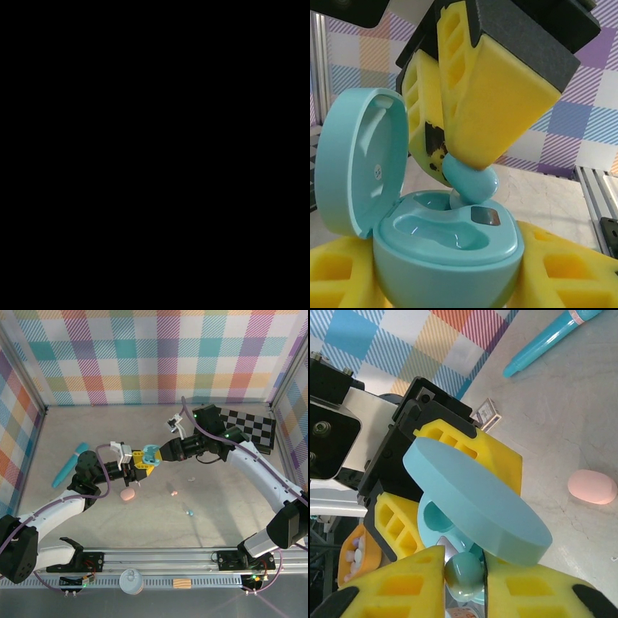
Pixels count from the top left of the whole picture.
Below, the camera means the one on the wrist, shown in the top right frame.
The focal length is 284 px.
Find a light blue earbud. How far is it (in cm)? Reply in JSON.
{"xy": [470, 178], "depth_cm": 9.0}
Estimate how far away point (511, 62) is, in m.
0.084
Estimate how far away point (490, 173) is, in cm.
9.4
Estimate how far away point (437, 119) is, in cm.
10.9
